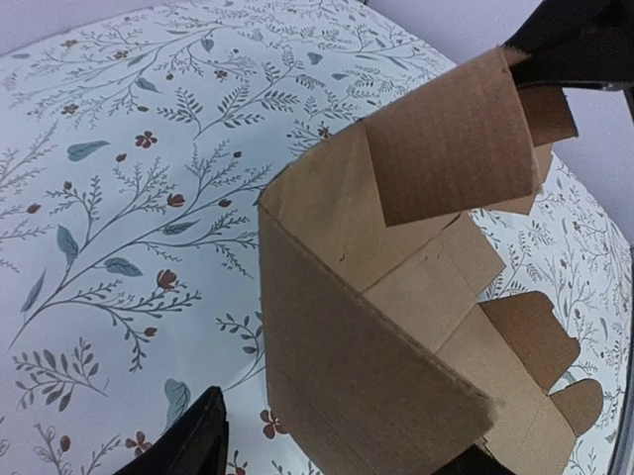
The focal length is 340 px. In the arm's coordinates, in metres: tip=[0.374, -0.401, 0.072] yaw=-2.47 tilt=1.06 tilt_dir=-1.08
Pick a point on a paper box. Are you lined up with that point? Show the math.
Paper box: pixel (394, 373)
Spot straight below the gripper: (315, 406)
Offset right in the image ≈ 0.000 m
Offset up in the image ≈ 0.002 m
Image right, in the arm's axes = (cos(yaw), sin(yaw)) = (cos(-2.47), sin(-2.47)) = (-0.783, -0.622)
Image up, in the arm's axes = (-sin(yaw), cos(yaw)) = (0.622, -0.783)
Move = offset right × image right + offset up × image up = 0.000 × (-0.783, -0.622) + 0.002 × (0.622, -0.783) = (0.001, -0.002) m
Goal = tip + move = (0.374, -0.401) + (0.001, -0.002) = (0.375, -0.403) m
Length of the move = √(0.001² + (-0.002)²) = 0.002 m
Lined up (within 0.02 m)? 0.002 < 0.02, so yes
